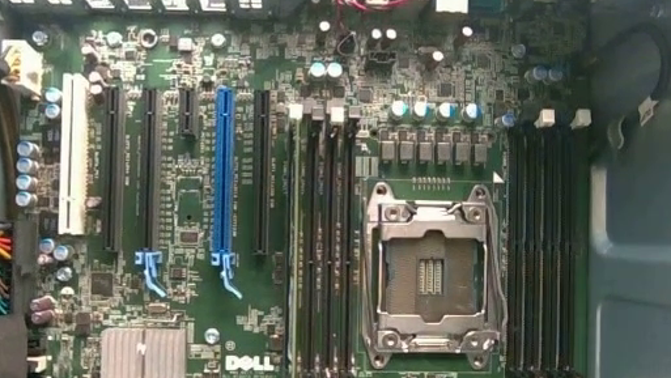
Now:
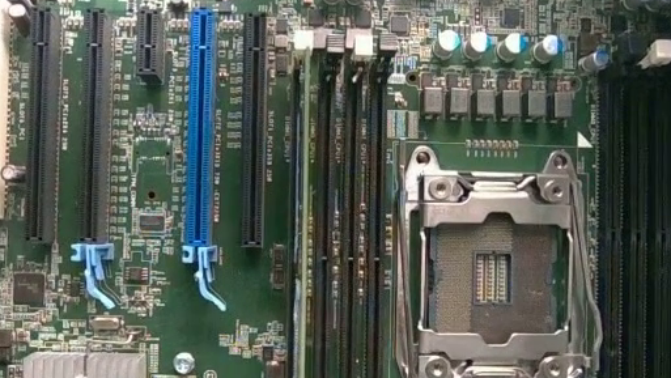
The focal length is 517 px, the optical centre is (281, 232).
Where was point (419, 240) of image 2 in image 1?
[377, 249]
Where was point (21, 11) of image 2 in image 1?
[98, 89]
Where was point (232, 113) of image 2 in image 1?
[245, 158]
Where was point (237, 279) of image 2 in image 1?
[249, 276]
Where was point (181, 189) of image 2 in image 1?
[209, 213]
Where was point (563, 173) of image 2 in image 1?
[481, 201]
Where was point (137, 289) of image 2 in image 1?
[179, 284]
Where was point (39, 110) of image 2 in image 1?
[111, 159]
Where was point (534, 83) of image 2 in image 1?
[462, 136]
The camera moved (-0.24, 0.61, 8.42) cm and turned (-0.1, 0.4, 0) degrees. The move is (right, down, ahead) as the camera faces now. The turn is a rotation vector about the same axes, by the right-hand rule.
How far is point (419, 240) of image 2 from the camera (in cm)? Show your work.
Same point in image 1: (377, 249)
Lens distortion: small
Without the rotation = (377, 249) rotated by (0.1, -0.4, 0) degrees = (373, 248)
Disparity in x = 373 − 419 = -46 px
Pixels from centre = 373 − 281 = 92 px
Depth = (focal length × move right − pixels from centre × move ahead) / disparity = (517 × (-0.24) − 92 × 8.42) / (-46) = (-124.08 − 774.64) / (-46) = -898.72 / (-46) = 19.5 cm
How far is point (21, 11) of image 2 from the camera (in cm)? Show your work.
Same point in image 1: (98, 89)
Lens distortion: small
Without the rotation = (98, 89) rotated by (0.1, -0.4, 0) degrees = (94, 88)
Disparity in y = 88 − 11 = 77 px
Pixels from centre = 88 − 232 = -144 px
Depth = (focal length × move down − pixels from centre × move ahead) / disparity = (517 × 0.61 − (-144) × 8.42) / 77 = (315.37 − (-1212.48)) / 77 = 1527.85 / 77 = 19.8 cm
